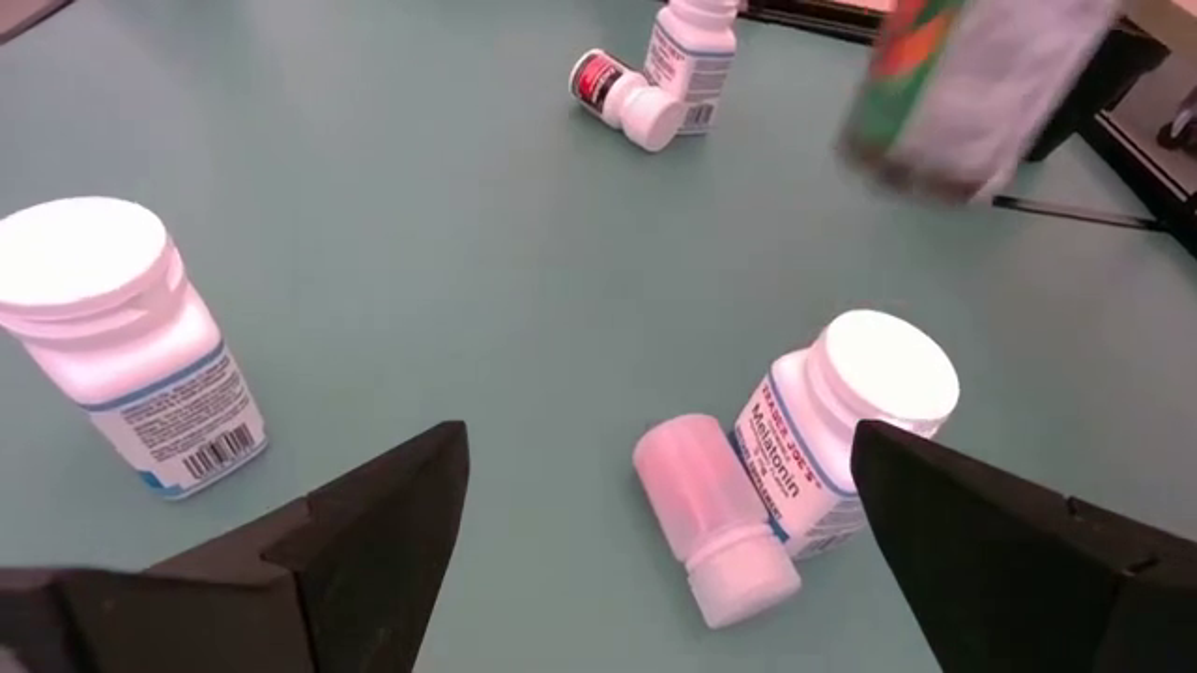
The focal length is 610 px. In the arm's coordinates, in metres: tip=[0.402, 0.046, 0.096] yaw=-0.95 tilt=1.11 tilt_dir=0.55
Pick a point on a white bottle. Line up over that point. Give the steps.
White bottle: at (105, 315)
Spot straight below the gripper: (584, 629)
Offset right in the picture ≈ -0.126 m
Offset up in the picture ≈ 0.039 m
Picture right, in the arm's axes = (cos(yaw), sin(yaw)) = (cos(-0.95), sin(-0.95)) = (0.582, -0.813)
Picture up, in the arm's axes = (-sin(yaw), cos(yaw)) = (0.813, 0.582)
Move = offset right * picture right + offset up * picture up = -0.126 * (0.582, -0.813) + 0.039 * (0.813, 0.582) = (-0.042, 0.125) m
Target = tip + move = (0.402, 0.046) + (-0.042, 0.125) = (0.360, 0.171) m
Distance to move = sqrt((-0.042)^2 + 0.125^2) = 0.132 m
Lined up already (within 0.02 m)? 0.132 >= 0.02, so no
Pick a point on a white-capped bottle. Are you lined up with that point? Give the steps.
White-capped bottle: at (692, 45)
Spot straight below the gripper: (584, 629)
Offset right in the picture ≈ 0.047 m
Offset up in the picture ≈ 0.292 m
Picture right, in the arm's axes = (cos(yaw), sin(yaw)) = (cos(-0.95), sin(-0.95)) = (0.582, -0.813)
Picture up, in the arm's axes = (-sin(yaw), cos(yaw)) = (0.813, 0.582)
Move = offset right * picture right + offset up * picture up = 0.047 * (0.582, -0.813) + 0.292 * (0.813, 0.582) = (0.265, 0.132) m
Target = tip + move = (0.402, 0.046) + (0.265, 0.132) = (0.667, 0.178) m
Distance to move = sqrt(0.265^2 + 0.132^2) = 0.296 m
Lined up (within 0.02 m)? 0.296 >= 0.02, so no
